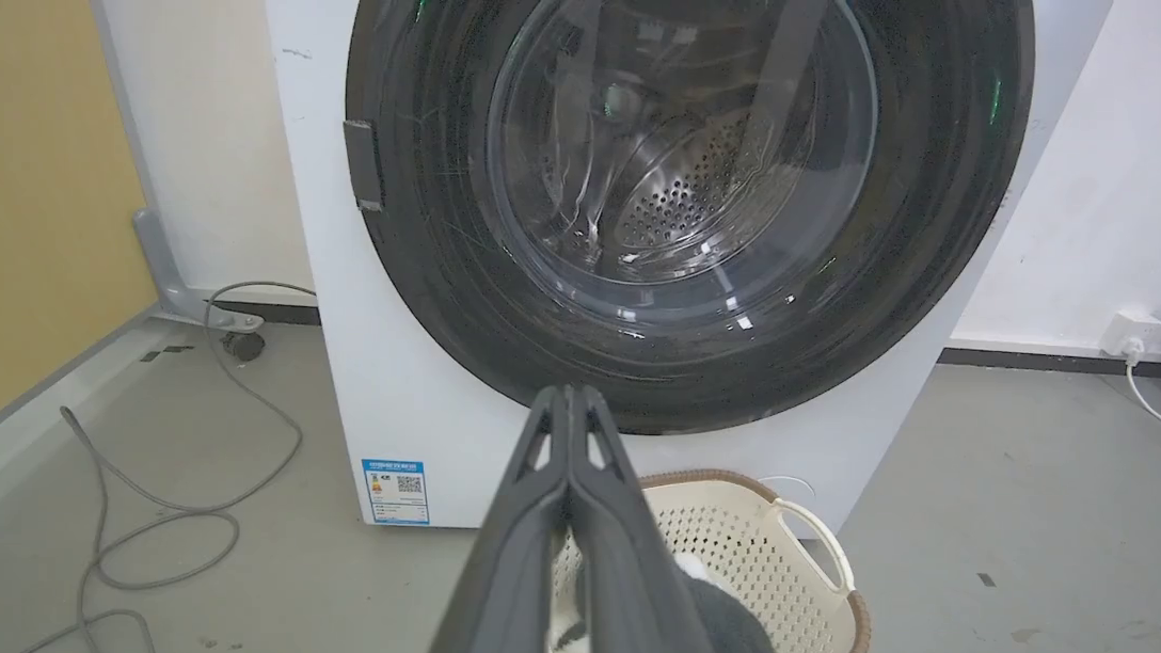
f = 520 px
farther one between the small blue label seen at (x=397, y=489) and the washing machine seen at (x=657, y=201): the small blue label
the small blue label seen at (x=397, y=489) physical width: 7.1 cm
